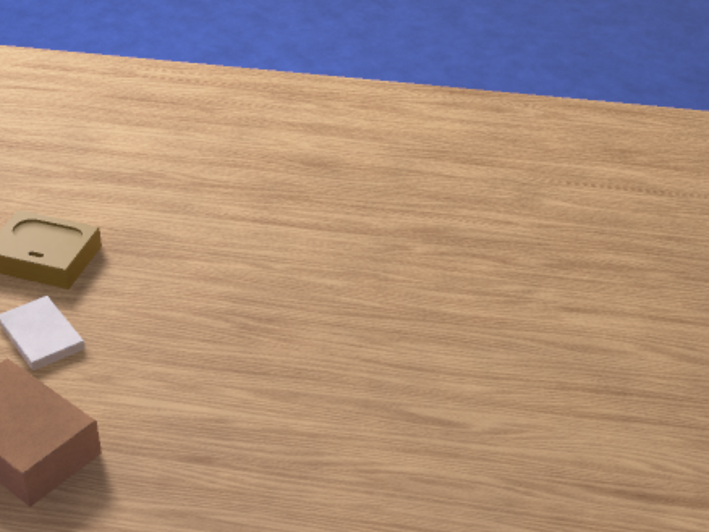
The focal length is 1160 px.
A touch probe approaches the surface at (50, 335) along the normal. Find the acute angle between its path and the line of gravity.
0 degrees
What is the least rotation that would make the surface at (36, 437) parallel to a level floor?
0 degrees
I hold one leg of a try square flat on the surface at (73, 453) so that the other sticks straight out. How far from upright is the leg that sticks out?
90 degrees
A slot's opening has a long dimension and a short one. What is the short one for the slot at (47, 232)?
3 cm
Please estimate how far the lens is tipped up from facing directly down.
51 degrees
